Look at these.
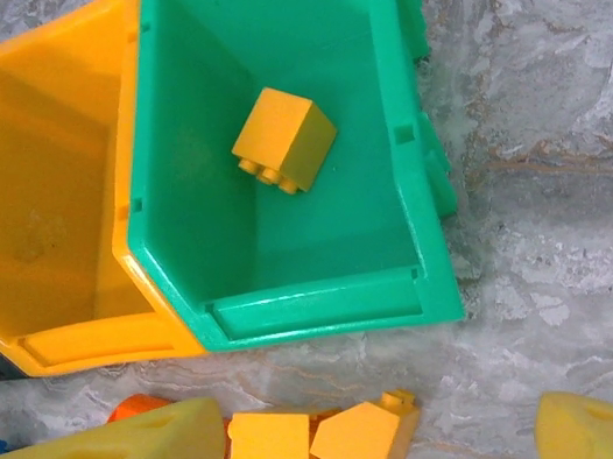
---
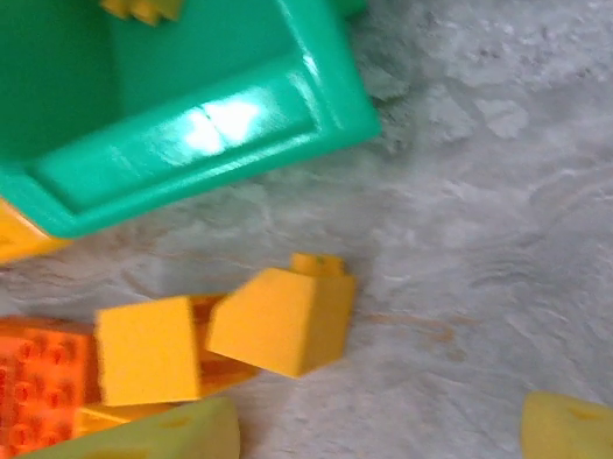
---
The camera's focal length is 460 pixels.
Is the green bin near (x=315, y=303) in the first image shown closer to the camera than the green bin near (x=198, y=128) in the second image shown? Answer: no
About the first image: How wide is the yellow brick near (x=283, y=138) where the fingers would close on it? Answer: approximately 4.5 cm
